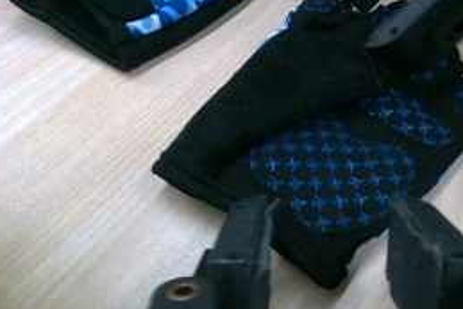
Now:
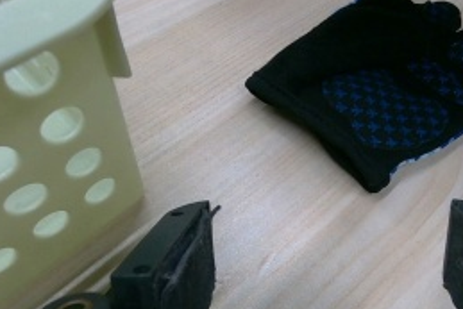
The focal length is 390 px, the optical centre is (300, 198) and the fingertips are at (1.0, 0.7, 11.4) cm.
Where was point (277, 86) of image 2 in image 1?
[190, 172]
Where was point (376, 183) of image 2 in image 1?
[330, 281]
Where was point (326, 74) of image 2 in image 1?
[253, 139]
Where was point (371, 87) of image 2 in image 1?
[313, 144]
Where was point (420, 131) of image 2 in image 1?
[380, 196]
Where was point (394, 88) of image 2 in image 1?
[343, 137]
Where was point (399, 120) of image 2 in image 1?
[352, 185]
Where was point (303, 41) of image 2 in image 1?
[220, 99]
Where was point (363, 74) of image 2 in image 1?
[303, 125]
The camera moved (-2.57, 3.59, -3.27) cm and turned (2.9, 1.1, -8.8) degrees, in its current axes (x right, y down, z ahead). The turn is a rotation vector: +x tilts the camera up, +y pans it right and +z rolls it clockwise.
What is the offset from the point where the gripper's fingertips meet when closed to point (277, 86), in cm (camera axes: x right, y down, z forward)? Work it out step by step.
Match in image 1: (190, 172)
Lens distortion: small
With the camera's turn undone = (190, 172) rotated by (-2.9, -1.1, 8.8) degrees = (186, 174)
Parallax in x = 186 - 277 = -91 px
Pixels from centre = 186 - 300 = -114 px
Depth = (focal length * move right - pixels from centre * move ahead) / parallax = (390 * (-2.57) - (-114) * (-3.27)) / (-91) = (-1002.3 - 372.78) / (-91) = -1375.08 / (-91) = 15.1 cm
Right of the camera = (x - centre x) * depth / focal length = (277 - 300) * 15.1 / 390 = -0.9 cm
Down from the camera = (y - centre y) * depth / focal length = (86 - 198) * 15.1 / 390 = -4.3 cm
Offset = (right, down, depth) - fingertips = (-0.9, -4.3, 15.1) - (1.0, 0.7, 11.4) = (-1.9, -5.0, 3.7) cm
Would closing now pinch that exact spot? no
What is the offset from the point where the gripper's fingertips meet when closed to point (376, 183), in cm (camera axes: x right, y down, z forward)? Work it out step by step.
Match in image 1: (330, 281)
Lens distortion: small
With the camera's turn undone = (330, 281) rotated by (-2.9, -1.1, 8.8) degrees = (308, 305)
Parallax in y = 305 - 183 = 122 px
Pixels from centre = 305 - 198 = 107 px
Depth = (focal length * move down - pixels from centre * move ahead) / parallax = (390 * 3.59 - 107 * (-3.27)) / 122 = (1400.1 - (-349.89)) / 122 = 1749.99 / 122 = 14.3 cm
Right of the camera = (x - centre x) * depth / focal length = (376 - 300) * 14.3 / 390 = 2.8 cm
Down from the camera = (y - centre y) * depth / focal length = (183 - 198) * 14.3 / 390 = -0.6 cm
Offset = (right, down, depth) - fingertips = (2.8, -0.6, 14.3) - (1.0, 0.7, 11.4) = (1.8, -1.3, 2.9) cm
Would closing now pinch that exact spot? no
